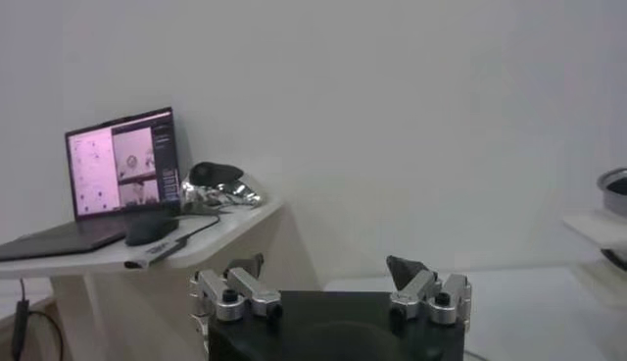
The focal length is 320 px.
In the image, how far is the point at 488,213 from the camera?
64.5cm

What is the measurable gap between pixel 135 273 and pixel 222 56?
0.62 meters

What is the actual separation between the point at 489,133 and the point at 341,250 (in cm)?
38.8

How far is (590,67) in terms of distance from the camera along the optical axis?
569mm

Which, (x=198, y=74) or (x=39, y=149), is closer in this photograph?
(x=198, y=74)

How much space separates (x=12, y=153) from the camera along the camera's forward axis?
925 millimetres

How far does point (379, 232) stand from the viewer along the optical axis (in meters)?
0.70

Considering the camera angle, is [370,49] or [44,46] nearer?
[370,49]

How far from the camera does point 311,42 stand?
675 mm

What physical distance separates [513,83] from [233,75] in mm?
575

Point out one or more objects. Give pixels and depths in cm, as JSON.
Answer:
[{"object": "laptop", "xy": [119, 161], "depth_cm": 79.3}]

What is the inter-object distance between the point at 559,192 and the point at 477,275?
221 millimetres

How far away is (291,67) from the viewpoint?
0.69 metres

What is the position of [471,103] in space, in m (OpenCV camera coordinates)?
(0.304, -0.152, 0.623)

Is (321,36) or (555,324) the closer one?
(555,324)

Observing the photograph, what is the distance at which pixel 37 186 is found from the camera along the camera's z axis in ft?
3.02

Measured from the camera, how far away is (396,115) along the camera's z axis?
0.66 metres

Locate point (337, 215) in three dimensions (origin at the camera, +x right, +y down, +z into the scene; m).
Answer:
(0.050, 0.074, 0.719)
